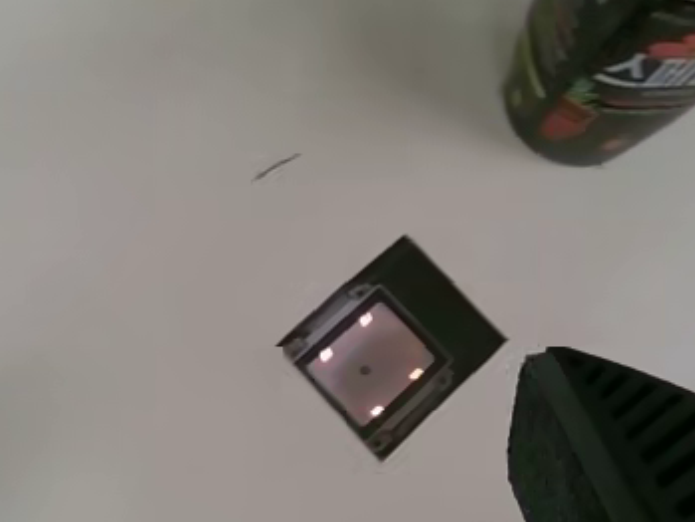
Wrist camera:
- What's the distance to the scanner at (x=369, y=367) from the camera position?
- Roughly 31 cm.
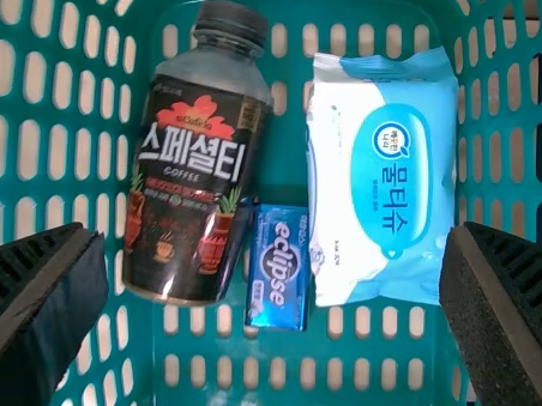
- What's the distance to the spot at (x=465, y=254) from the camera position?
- Roughly 10 cm.
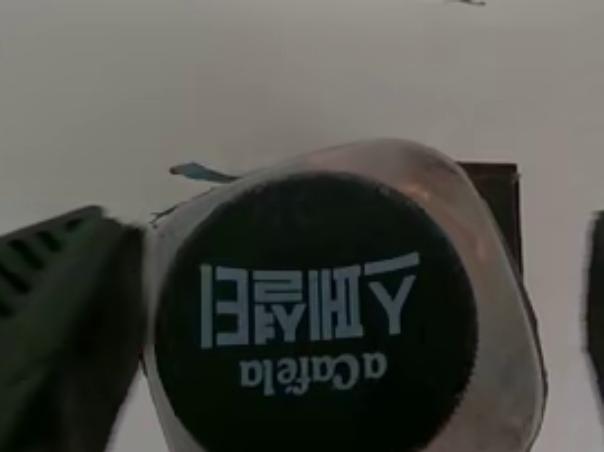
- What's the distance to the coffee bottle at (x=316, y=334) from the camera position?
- Roughly 10 cm.
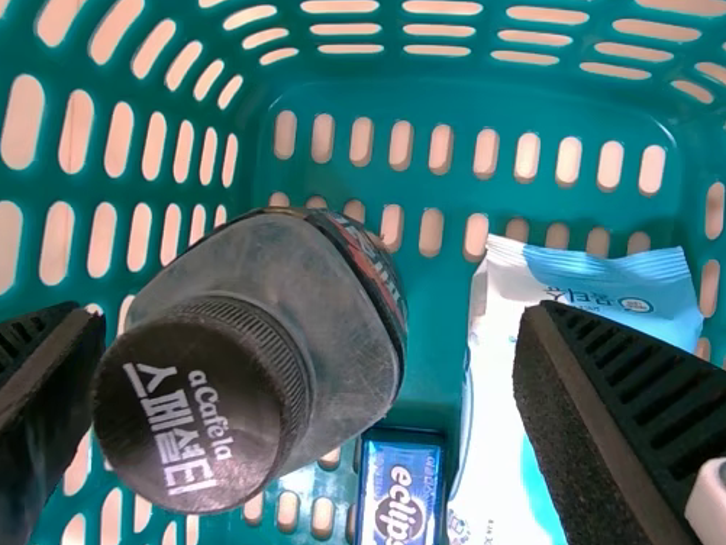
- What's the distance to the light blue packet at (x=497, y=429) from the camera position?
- Roughly 22 cm.
